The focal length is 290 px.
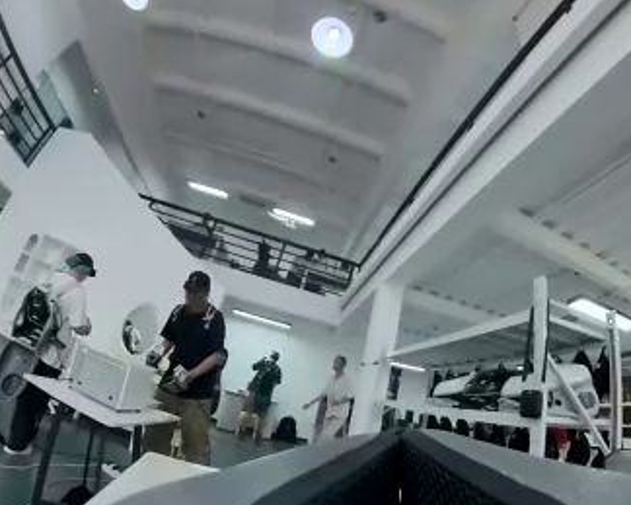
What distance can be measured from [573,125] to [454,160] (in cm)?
84.4

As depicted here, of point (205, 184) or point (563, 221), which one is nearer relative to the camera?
point (563, 221)

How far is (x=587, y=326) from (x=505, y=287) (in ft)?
6.706

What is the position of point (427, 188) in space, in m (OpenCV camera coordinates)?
(0.861, -0.527, 2.200)

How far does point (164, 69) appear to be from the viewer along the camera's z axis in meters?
5.680

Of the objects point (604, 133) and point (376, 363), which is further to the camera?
point (376, 363)

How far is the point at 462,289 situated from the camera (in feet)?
10.301

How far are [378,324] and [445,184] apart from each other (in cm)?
154.0

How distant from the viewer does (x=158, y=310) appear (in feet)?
11.917

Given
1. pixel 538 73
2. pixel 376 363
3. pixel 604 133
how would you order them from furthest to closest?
1. pixel 376 363
2. pixel 538 73
3. pixel 604 133

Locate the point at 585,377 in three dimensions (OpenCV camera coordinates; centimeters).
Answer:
(107.2, 50.8, 80.4)

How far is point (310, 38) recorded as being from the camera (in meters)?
4.514

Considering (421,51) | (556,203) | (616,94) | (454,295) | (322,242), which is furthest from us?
(322,242)

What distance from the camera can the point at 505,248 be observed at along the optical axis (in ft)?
7.328

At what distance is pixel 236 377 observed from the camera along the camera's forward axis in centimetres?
517.0

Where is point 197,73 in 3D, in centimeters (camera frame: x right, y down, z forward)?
(-249.0, -354.4, 563.1)

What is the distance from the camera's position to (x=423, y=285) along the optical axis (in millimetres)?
3362

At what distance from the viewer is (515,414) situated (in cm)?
83.7

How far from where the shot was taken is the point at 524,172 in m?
1.260

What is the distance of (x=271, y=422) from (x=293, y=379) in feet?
2.859

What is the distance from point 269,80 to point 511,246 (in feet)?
17.210

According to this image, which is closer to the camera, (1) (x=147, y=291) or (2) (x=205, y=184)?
(1) (x=147, y=291)

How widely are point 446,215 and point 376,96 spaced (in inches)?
161.03
